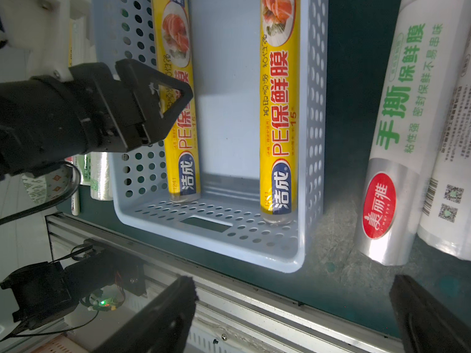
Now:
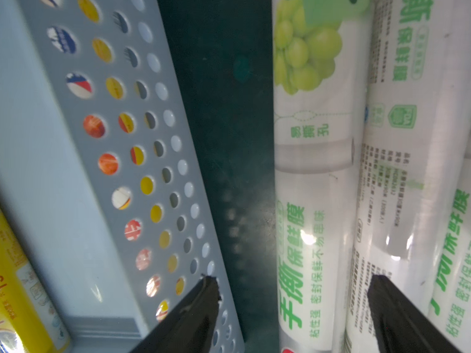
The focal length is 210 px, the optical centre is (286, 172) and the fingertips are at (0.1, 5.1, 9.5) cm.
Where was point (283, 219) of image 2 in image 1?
[401, 47]
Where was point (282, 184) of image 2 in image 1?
[405, 16]
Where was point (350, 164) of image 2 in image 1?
out of view
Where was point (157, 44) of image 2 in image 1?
out of view
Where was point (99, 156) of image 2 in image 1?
out of view
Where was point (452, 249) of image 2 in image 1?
out of view
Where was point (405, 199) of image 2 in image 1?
out of view
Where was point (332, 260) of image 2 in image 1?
[439, 76]
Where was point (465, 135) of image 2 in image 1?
out of view
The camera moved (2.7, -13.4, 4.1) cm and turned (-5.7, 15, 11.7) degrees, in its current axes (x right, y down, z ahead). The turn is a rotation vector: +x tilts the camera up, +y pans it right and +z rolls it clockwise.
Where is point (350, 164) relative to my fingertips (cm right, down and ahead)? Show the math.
Match in image 1: out of view, so can't triangulate
Estimated depth ≈ 10.4 cm
Right of the camera = (x − centre x) × depth ÷ focal length = (350 − 286) × 10.4 ÷ 210 = 3.2 cm
Down from the camera = (y − centre y) × depth ÷ focal length = (164 − 172) × 10.4 ÷ 210 = -0.4 cm
Offset = (right, down, depth) − fingertips = (3.2, -0.4, 10.4) − (0.1, 5.1, 9.5) = (3.1, -5.5, 0.9) cm
If I closed now, would that point be between the fingertips? no
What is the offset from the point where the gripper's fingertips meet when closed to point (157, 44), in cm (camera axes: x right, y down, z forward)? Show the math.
Match in image 1: out of view, so can't triangulate
Estimated depth ≈ 12.2 cm
Right of the camera ≈ -7.5 cm
Down from the camera ≈ -7.0 cm
Offset = (right, down, depth) − fingertips = (-7.5, -7.0, 12.2) − (0.1, 5.1, 9.5) = (-7.6, -12.1, 2.7) cm
If I closed now, would that point be between the fingertips? no
